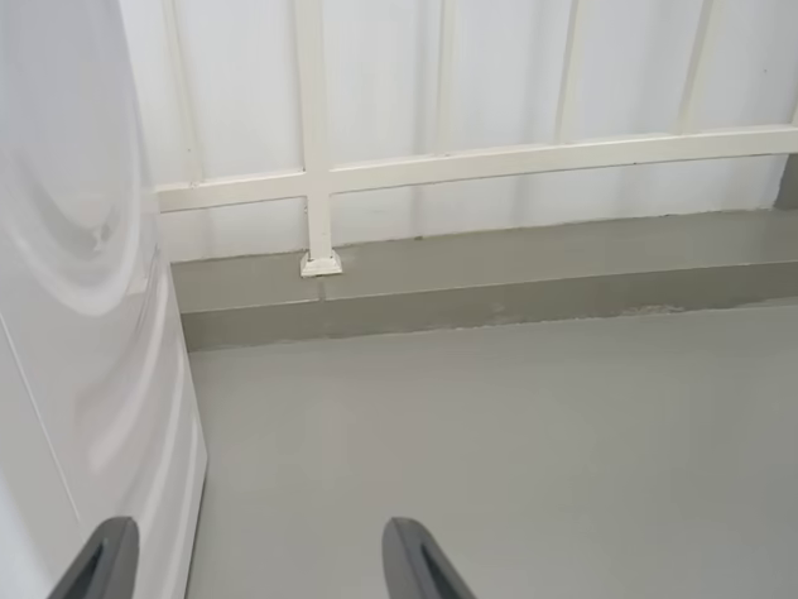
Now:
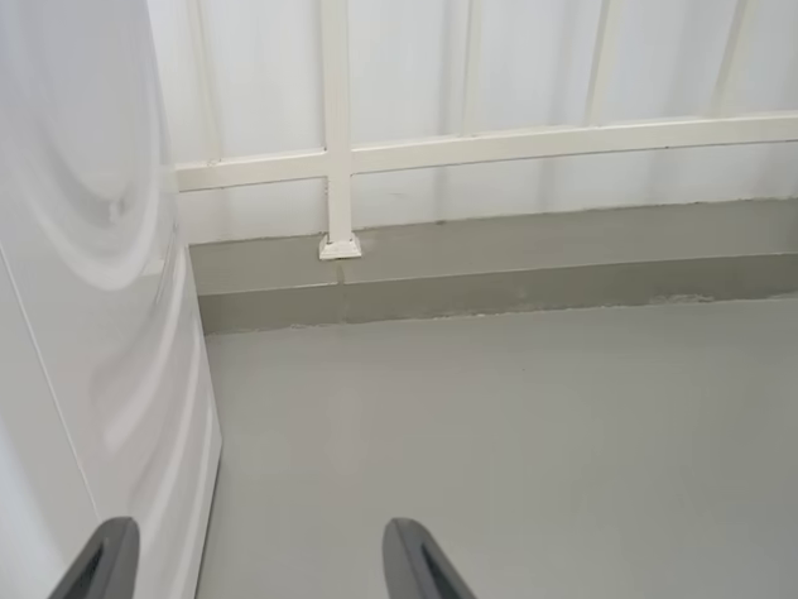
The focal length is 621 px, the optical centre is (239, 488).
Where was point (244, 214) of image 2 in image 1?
[227, 233]
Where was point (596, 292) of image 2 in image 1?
[571, 304]
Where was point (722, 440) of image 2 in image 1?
[694, 447]
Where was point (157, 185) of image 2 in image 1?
[139, 211]
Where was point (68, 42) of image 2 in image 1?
[50, 81]
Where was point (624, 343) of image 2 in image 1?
[598, 353]
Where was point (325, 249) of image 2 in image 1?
[306, 266]
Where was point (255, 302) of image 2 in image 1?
[239, 319]
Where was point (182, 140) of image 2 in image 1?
[165, 162]
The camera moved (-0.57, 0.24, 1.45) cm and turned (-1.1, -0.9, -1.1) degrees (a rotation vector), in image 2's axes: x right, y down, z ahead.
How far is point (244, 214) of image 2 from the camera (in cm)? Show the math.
In image 1: (227, 233)
Lens distortion: small
Without the rotation = (227, 233) rotated by (1.1, 0.9, 1.1) degrees = (242, 219)
Parallax in y = 219 - 214 = 5 px, too small to triangulate
Estimated depth ≈ 115.6 cm
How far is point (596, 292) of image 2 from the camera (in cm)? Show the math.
In image 1: (571, 304)
Lens distortion: small
Without the rotation = (571, 304) rotated by (1.1, 0.9, 1.1) degrees = (589, 296)
Parallax in x = 589 - 596 = -7 px, too small to triangulate
Estimated depth ≈ 96.5 cm
